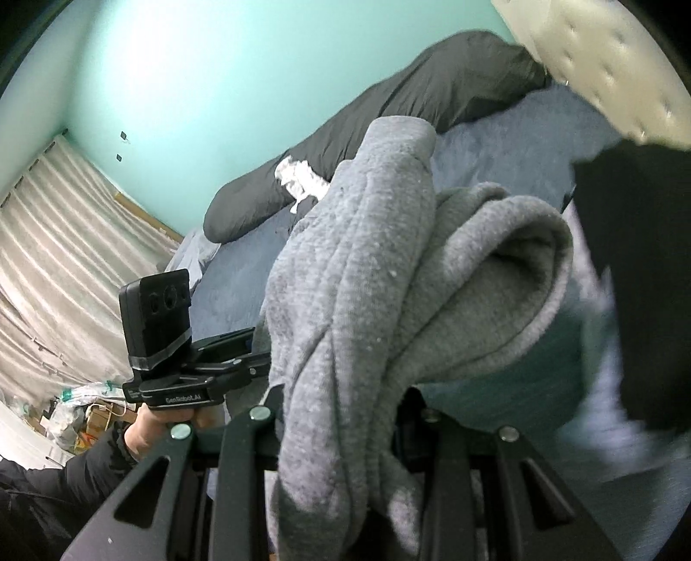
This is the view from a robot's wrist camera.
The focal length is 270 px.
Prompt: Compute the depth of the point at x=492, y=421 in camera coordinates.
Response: 10.1 in.

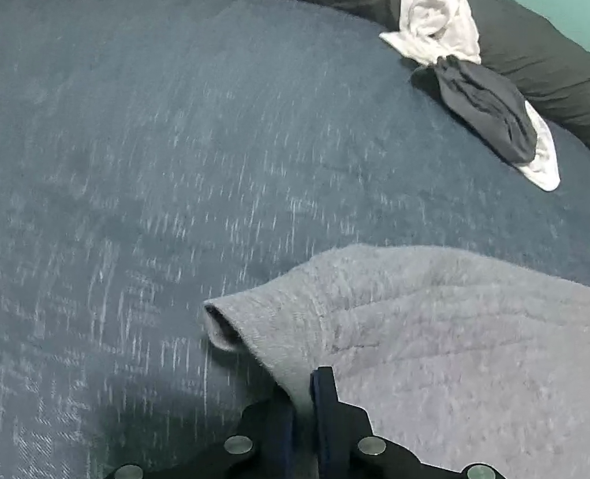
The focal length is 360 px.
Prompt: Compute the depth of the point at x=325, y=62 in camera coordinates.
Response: 15.6 in.

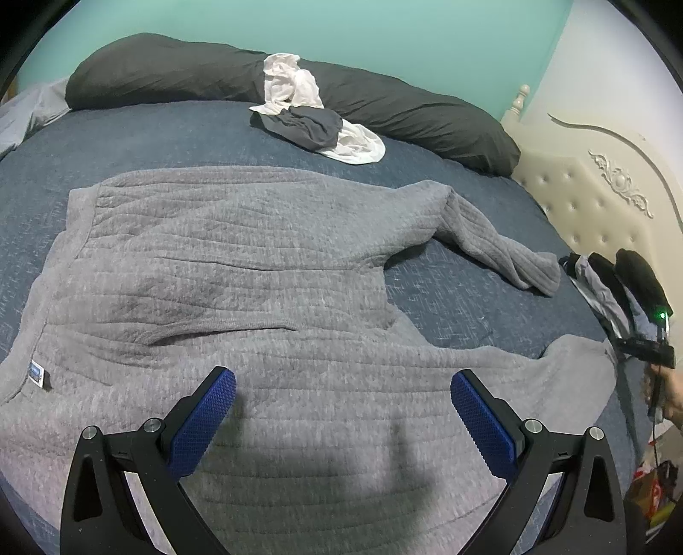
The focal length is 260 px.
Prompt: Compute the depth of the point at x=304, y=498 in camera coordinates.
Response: 4.9 in.

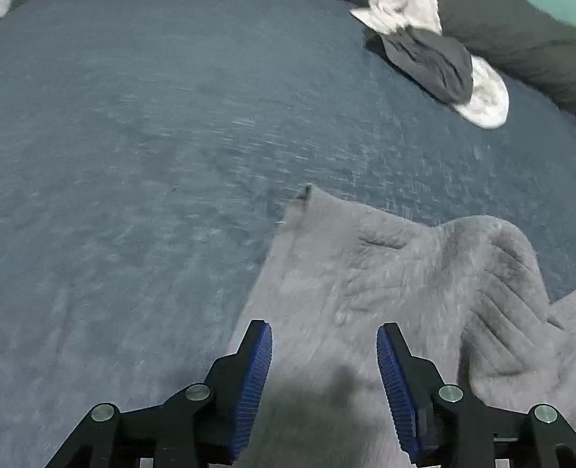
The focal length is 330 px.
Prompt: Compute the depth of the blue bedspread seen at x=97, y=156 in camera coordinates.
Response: 10.5 in.

